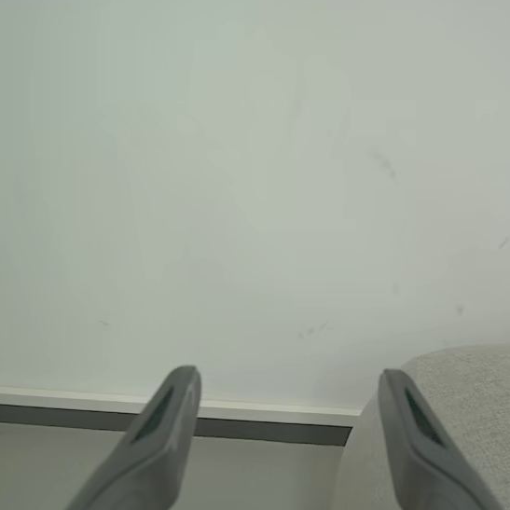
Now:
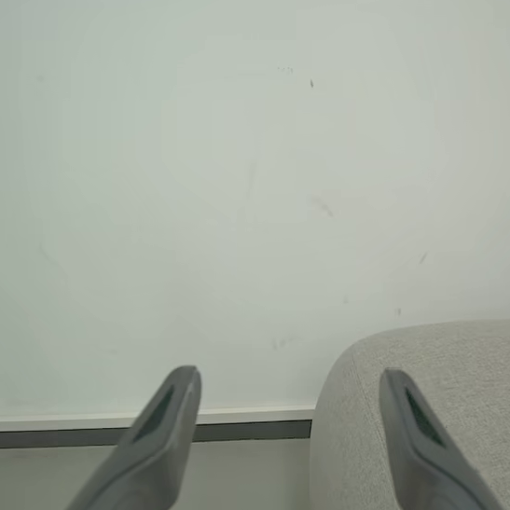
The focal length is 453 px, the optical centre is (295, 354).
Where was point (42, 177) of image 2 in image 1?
[23, 90]
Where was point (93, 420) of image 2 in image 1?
[78, 400]
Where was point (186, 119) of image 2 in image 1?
[219, 23]
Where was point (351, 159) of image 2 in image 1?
[436, 102]
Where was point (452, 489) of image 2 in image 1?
on the gripper
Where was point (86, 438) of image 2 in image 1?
[69, 419]
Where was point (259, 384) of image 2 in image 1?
[279, 379]
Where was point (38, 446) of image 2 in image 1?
[14, 421]
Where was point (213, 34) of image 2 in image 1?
out of view
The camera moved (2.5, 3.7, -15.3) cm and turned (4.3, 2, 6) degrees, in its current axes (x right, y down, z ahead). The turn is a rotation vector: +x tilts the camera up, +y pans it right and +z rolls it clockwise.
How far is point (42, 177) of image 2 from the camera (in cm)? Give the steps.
Same point in image 1: (23, 90)
Lens distortion: too large to triangulate
Depth ≈ 63.7 cm
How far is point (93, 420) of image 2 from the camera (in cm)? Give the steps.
Same point in image 1: (78, 400)
Lens distortion: small
Corrected for the turn = (78, 400) rotated by (-4.3, -2, -6) degrees = (63, 460)
Disparity in y = 460 − 420 = 40 px
Pixels from centre = 460 − 354 = 106 px
Depth = (focal length × move down − pixels from centre × move ahead) ÷ disparity = (453 × 3.7 − 106 × (-15.3)) ÷ 40 = (1676.1 − (-1621.8)) ÷ 40 = 3297.9 ÷ 40 = 82.4 cm
